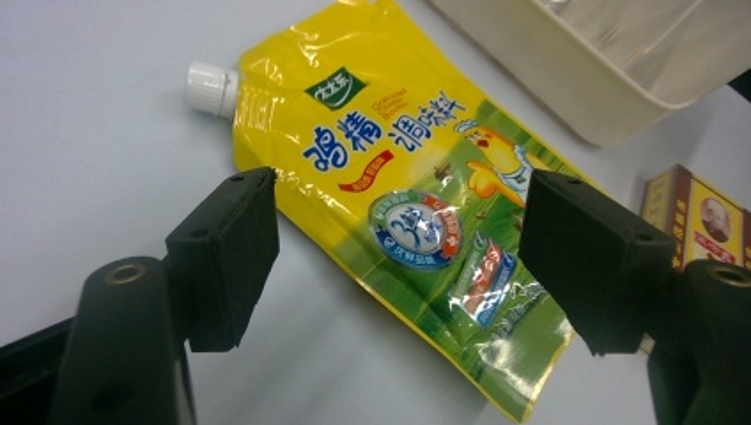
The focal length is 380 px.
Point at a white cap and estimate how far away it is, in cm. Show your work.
Pixel: (211, 82)
Edge pixels: (206, 110), (217, 67)
Size in pixels = sqrt((217 - 206)^2 + (110 - 67)^2) = 44 px
Real size ≈ 1.9 cm
Distance = focal length * real size / size in pixels = 380 * 1.9 / 44 = 16.4 cm
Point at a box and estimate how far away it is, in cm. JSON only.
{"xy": [686, 208], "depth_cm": 22.1}
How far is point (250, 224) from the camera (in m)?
0.088
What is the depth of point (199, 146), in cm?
17.2
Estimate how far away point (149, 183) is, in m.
0.158
